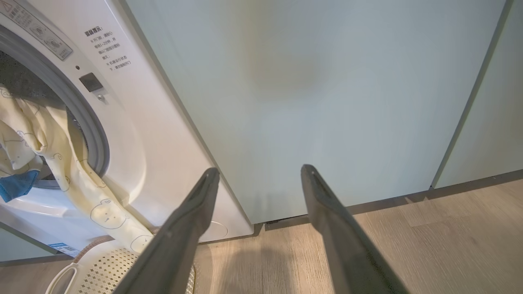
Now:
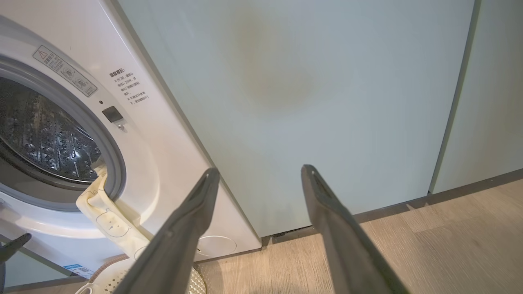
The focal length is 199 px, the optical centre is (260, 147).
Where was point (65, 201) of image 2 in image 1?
[45, 177]
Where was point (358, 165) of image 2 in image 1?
[362, 155]
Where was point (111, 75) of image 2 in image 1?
[86, 34]
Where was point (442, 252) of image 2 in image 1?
[438, 249]
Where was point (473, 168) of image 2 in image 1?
[479, 165]
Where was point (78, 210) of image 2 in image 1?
[59, 189]
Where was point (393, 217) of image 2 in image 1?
[390, 209]
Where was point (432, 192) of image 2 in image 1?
[434, 186]
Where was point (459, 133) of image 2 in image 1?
[472, 126]
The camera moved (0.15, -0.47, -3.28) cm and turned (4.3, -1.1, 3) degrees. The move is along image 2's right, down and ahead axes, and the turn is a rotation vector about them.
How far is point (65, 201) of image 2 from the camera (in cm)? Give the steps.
In image 1: (45, 177)
Lens distortion: too large to triangulate
Depth ~ 42.1 cm
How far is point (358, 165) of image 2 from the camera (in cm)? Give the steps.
In image 1: (362, 155)
Lens distortion: small
Corrected for the turn = (362, 155) rotated by (-4.3, 1.1, -3) degrees = (368, 165)
Shift in x = 368 - 358 = 10 px
Pixels from centre = 368 - 260 = 108 px
Depth = (focal length * move right - pixels from centre * move ahead) / shift = (199 * 0.15 - 108 * (-3.28)) / 10 = (29.85 - (-354.24)) / 10 = 384.09 / 10 = 38.4 cm
